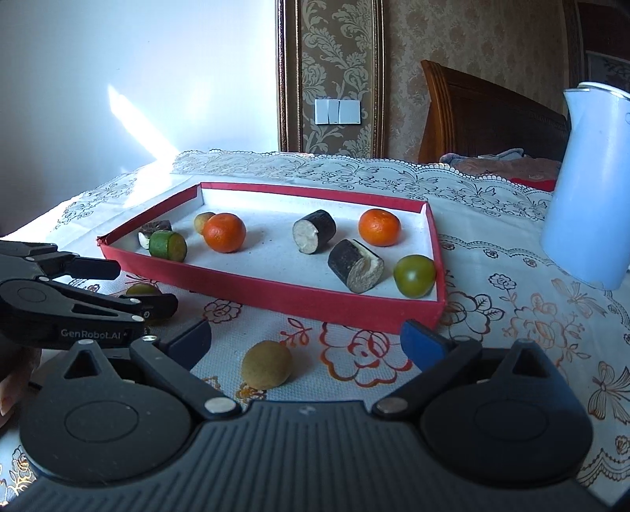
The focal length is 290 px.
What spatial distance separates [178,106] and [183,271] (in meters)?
0.838

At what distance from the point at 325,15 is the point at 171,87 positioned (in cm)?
56.9

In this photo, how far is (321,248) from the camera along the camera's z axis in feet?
0.964

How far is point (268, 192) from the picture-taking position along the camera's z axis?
0.379 meters

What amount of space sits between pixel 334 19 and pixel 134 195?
2.819ft

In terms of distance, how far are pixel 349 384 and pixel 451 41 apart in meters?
1.498

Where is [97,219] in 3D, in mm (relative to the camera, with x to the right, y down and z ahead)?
(-340, -49, 393)

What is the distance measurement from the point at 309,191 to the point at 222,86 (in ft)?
2.324

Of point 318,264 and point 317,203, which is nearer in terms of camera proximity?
point 318,264

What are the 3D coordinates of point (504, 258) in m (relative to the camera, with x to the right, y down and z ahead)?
(0.219, 0.011, 0.269)

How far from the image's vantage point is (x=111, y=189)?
542 millimetres

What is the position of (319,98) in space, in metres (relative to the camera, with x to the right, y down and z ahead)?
(0.049, -0.510, 0.904)

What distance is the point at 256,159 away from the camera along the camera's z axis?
2.188 ft

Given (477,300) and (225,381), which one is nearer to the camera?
(225,381)

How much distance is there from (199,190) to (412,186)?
1.152 ft

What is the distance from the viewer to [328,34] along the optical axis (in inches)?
31.53

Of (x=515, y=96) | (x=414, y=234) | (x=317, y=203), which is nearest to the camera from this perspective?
(x=414, y=234)

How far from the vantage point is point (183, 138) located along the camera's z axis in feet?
2.894

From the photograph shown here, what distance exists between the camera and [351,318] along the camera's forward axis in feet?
0.643

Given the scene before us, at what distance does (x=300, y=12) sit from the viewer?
0.732 m

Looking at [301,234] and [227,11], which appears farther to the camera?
[227,11]

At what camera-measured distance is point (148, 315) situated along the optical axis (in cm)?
18.4

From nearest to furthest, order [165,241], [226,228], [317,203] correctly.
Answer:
[165,241]
[226,228]
[317,203]
